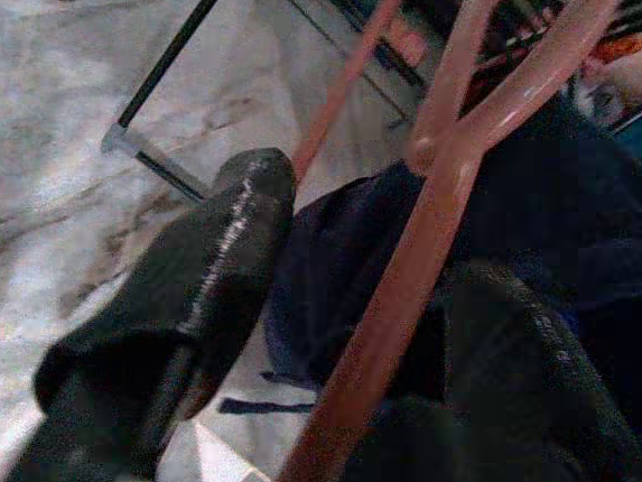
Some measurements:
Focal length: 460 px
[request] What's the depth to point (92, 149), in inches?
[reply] 28.9 inches
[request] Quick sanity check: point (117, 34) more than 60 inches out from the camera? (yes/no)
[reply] No
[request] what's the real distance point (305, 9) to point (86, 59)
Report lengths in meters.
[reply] 0.546 meters
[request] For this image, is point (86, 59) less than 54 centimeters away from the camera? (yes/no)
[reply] No
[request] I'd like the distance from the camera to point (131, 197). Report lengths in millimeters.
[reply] 749 millimeters
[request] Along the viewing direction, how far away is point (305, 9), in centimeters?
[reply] 109.0 centimeters
